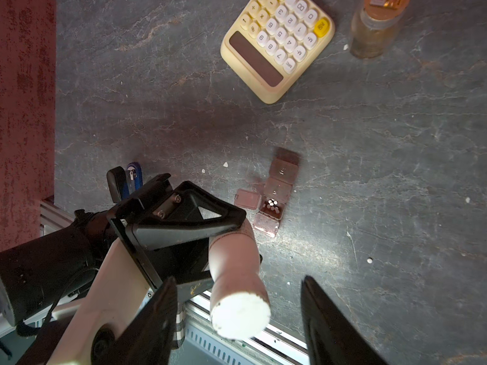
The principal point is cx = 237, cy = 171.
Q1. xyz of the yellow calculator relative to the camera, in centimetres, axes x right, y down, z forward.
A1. (5.9, -17.2, 29.9)

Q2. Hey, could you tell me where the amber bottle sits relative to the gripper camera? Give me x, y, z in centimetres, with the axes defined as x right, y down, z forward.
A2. (13.2, -13.1, 20.1)

